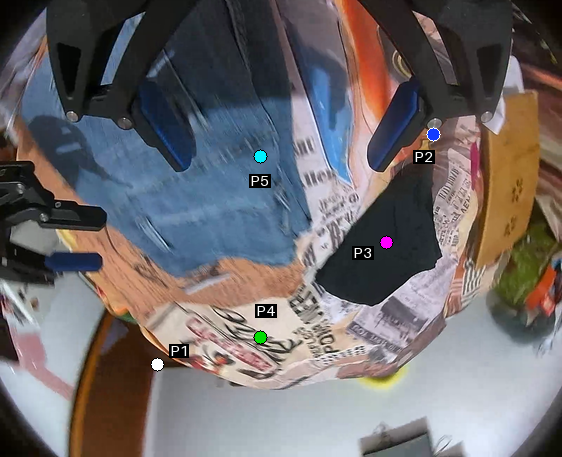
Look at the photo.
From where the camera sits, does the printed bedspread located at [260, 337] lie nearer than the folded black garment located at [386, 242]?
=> Nope.
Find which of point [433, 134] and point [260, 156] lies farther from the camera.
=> Point [433, 134].
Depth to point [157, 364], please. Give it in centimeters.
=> 171.9 centimetres.
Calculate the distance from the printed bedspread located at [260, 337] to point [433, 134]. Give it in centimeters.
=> 46.8 centimetres.
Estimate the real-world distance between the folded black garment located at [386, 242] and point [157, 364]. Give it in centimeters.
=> 251.4 centimetres.
